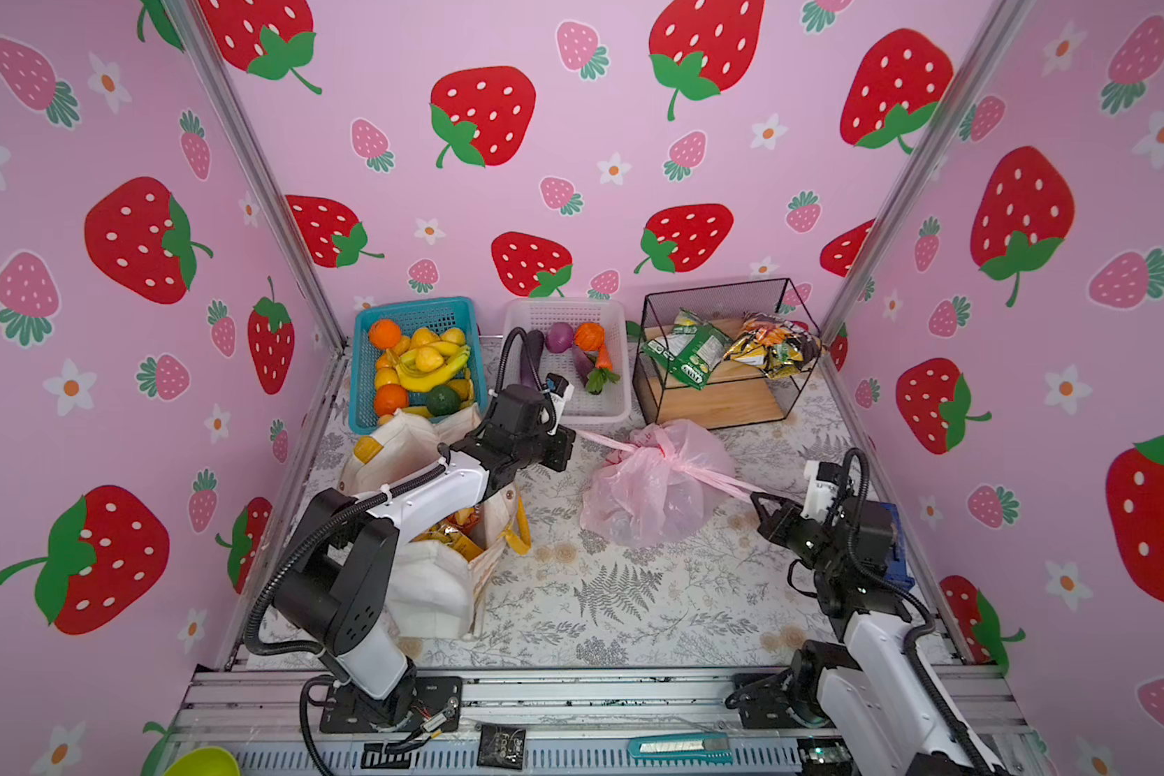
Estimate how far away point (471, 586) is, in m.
0.731
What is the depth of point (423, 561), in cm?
71.4
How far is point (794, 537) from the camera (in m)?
0.745
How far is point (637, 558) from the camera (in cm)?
90.2
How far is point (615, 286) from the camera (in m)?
1.174
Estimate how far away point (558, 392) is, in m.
0.800
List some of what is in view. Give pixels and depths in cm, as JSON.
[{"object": "colourful snack packet", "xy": [780, 347], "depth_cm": 92.4}, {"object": "teal plastic fruit basket", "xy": [464, 316], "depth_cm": 117.7}, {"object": "large orange toy fruit", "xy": [390, 396], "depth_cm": 106.2}, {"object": "long yellow toy banana", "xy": [409, 369], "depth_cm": 111.7}, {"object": "green snack packet", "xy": [692, 349], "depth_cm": 93.9}, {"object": "dark green round toy fruit", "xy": [441, 400], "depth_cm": 101.8}]
